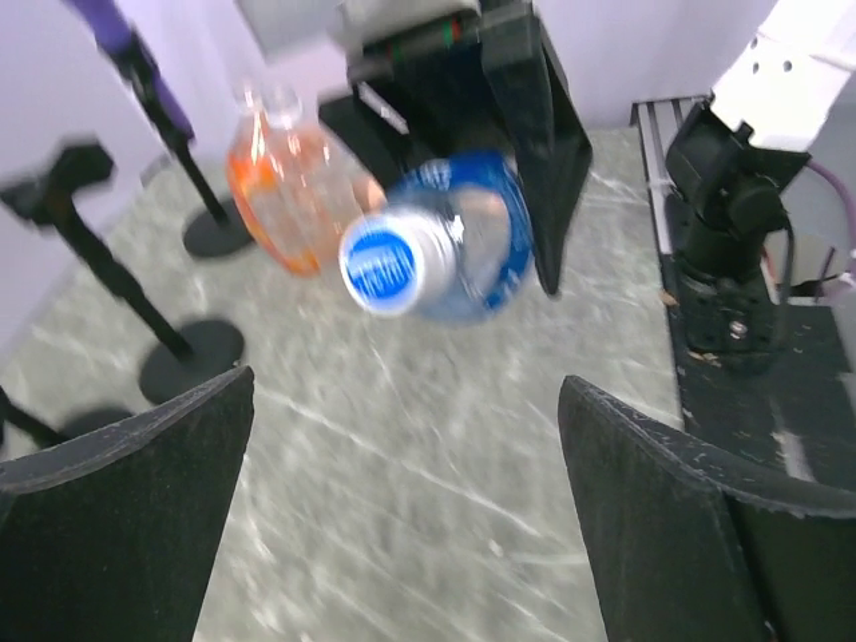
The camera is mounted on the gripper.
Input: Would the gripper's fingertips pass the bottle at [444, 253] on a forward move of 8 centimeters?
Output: Yes.
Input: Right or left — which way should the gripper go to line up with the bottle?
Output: Right.
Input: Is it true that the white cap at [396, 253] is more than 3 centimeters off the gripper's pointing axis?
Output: No.
